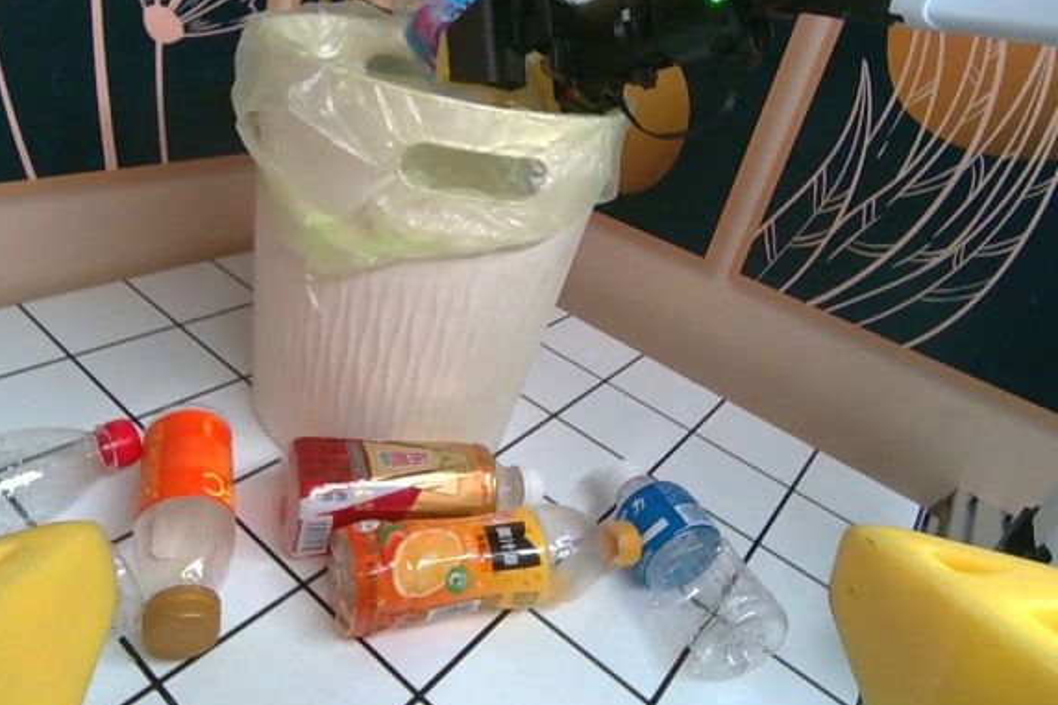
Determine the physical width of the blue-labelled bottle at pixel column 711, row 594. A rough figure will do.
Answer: Just about 6 cm.
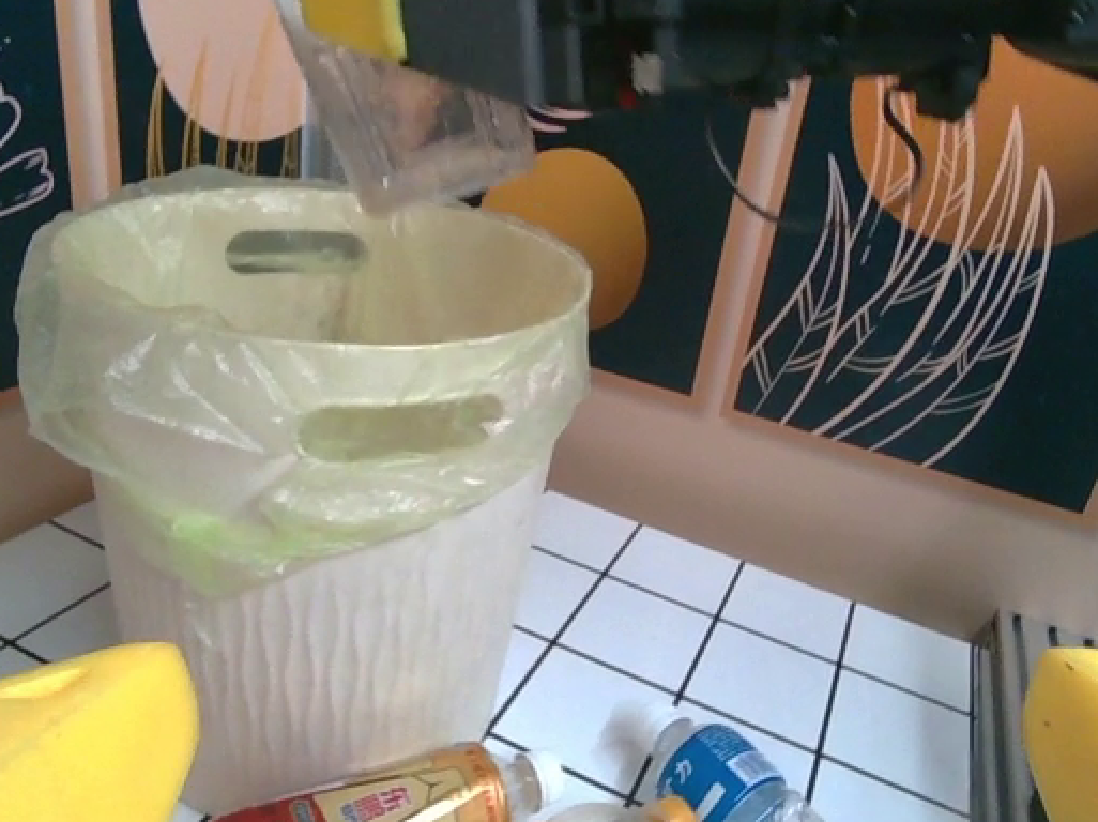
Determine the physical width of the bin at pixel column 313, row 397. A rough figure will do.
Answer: Just about 23 cm.
